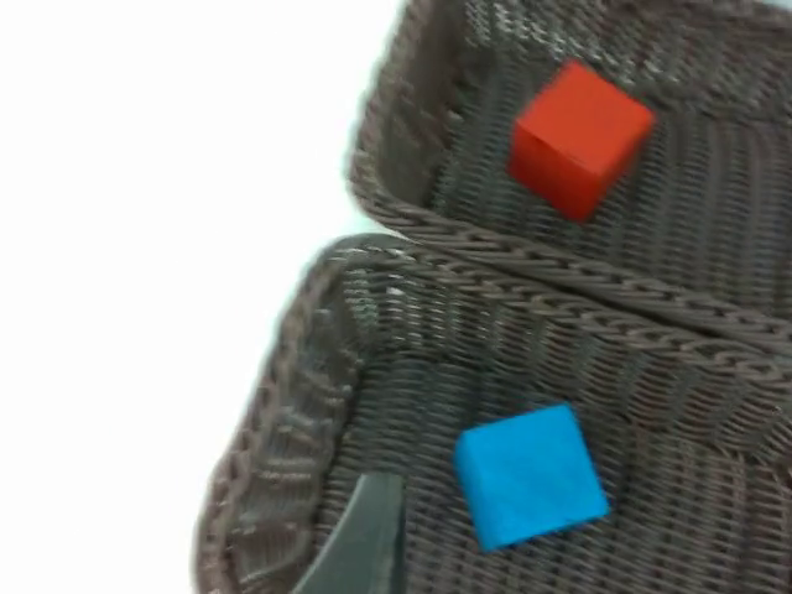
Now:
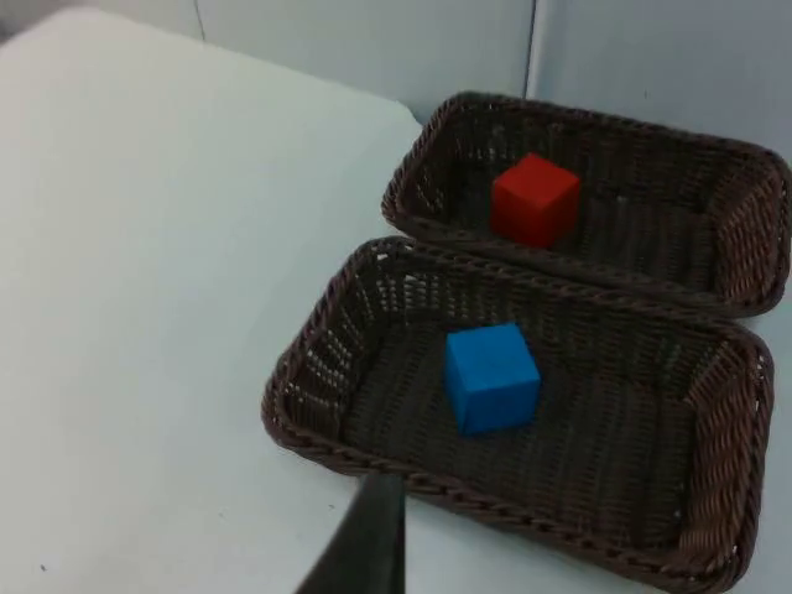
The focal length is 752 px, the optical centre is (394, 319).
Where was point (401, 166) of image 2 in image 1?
[374, 93]
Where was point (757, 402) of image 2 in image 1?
out of view
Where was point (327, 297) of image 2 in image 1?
[278, 359]
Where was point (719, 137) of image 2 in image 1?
out of view
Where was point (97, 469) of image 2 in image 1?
out of view
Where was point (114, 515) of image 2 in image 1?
out of view
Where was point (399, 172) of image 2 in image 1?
[371, 106]
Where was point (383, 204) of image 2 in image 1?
[352, 175]
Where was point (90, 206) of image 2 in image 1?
out of view
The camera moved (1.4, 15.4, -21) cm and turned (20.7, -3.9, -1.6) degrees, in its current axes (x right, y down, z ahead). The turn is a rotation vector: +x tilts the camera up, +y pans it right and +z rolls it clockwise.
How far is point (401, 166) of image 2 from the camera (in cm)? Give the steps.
Match in image 1: (374, 93)
Lens distortion: small
Without the rotation = (374, 93) rotated by (-20.7, 3.9, 1.6) degrees = (428, 371)
Parallax in y = 371 - 166 = 205 px
Pixels from centre = 371 - 319 = 52 px
Depth = (focal length · move down - pixels from centre · move ahead) / parallax = (752 · 15.4 - 52 · (-21)) / 205 = (11580.8 - (-1092)) / 205 = 12672.8 / 205 = 61.8 cm
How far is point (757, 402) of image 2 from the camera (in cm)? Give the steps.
Match in image 1: out of view, so can't triangulate
Estimated depth ≈ 46.4 cm
